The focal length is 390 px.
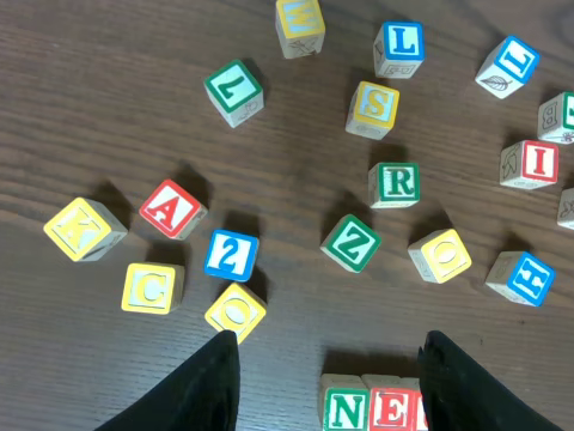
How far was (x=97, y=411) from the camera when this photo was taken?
10.91 inches

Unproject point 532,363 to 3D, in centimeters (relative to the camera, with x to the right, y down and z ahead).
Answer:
(19.5, 11.8, 28.8)

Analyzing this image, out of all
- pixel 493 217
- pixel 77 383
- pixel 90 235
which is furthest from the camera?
pixel 493 217

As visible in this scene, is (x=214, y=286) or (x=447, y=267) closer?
(x=447, y=267)

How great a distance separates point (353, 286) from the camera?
0.290 m

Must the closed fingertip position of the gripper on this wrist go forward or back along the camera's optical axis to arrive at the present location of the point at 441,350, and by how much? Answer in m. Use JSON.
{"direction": "back", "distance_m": 0.017}

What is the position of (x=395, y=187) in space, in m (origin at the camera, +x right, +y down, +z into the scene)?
(0.077, -0.020, 0.268)

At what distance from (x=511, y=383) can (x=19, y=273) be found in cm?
36.9

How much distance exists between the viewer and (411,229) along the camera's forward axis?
0.970 feet

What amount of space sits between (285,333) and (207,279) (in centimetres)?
6.9

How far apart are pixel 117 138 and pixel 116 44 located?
0.234ft

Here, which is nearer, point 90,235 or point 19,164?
point 90,235

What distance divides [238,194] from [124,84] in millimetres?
117

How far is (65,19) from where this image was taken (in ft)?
0.993

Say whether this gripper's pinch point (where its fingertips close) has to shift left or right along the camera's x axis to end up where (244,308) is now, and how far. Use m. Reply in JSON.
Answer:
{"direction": "left", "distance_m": 0.036}

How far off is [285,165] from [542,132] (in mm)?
215

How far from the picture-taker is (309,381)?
0.283 m

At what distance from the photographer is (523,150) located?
0.899 feet

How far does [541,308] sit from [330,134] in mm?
219

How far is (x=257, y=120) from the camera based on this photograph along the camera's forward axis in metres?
0.300

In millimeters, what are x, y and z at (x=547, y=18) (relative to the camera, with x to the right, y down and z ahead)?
(230, -174, 318)

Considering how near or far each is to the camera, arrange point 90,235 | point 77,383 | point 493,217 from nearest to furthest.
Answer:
point 90,235 < point 77,383 < point 493,217

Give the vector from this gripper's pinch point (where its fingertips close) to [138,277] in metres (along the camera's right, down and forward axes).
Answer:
(-0.102, 0.005, 0.161)

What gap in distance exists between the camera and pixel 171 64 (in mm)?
302

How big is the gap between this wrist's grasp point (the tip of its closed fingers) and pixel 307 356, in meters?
0.202

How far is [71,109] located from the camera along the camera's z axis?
0.296m

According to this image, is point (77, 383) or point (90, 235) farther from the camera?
point (77, 383)
